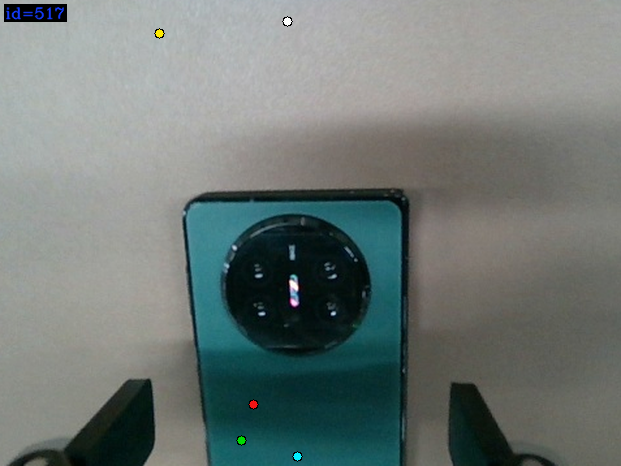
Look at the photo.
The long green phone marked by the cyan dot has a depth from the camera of 18 centimeters.
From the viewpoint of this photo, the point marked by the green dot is 18 centimeters away.
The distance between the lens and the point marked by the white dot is 15 centimeters.
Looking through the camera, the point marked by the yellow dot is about 16 centimeters away.
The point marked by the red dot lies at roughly 18 centimeters from the camera.
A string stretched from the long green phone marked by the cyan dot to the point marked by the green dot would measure 2 centimeters.
